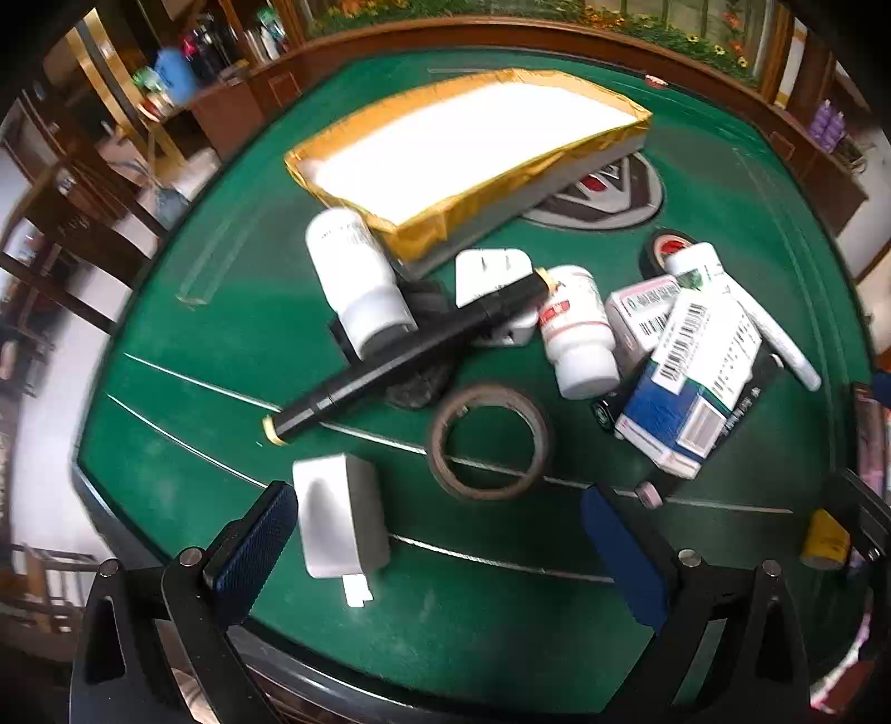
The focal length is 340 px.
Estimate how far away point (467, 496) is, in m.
0.147
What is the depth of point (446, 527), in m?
0.146
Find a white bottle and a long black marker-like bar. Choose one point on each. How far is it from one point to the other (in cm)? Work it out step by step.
White bottle: pixel (579, 343), depth ~ 13.8 cm
Long black marker-like bar: pixel (487, 312), depth ~ 13.8 cm
Gap in the image plane ~ 4.2 cm
Depth gap = 13.8 - 13.8 = 0.0 cm
Distance = sqrt(gap in the image plane**2 + depth gap**2) = sqrt(4.2**2 + 0.0**2) = 4.2 cm
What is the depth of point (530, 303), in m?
0.141
